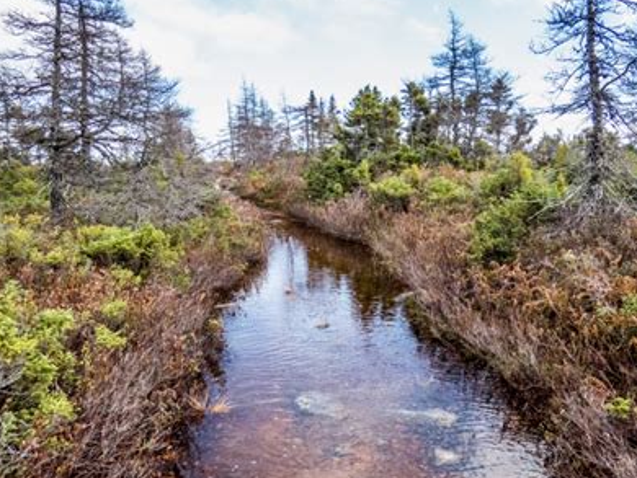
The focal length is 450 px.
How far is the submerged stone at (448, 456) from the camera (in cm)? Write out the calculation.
Edge pixels: (434, 456), (460, 456)
True span ≈ 29.8 cm
Apparent span = 460 - 434 = 26 px
Depth = focal length × true span / apparent span = 450 × 29.8 / 26 = 515.8 cm
